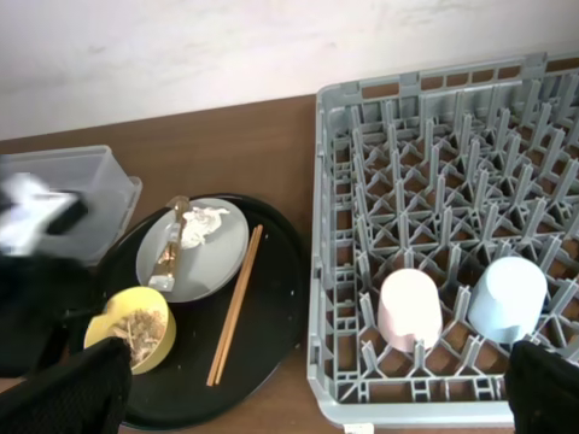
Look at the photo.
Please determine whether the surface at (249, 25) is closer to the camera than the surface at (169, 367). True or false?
false
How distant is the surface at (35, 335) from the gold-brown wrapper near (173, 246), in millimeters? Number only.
247
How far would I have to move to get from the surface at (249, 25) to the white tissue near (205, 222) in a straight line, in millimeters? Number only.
367
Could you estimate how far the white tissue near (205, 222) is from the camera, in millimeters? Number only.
628
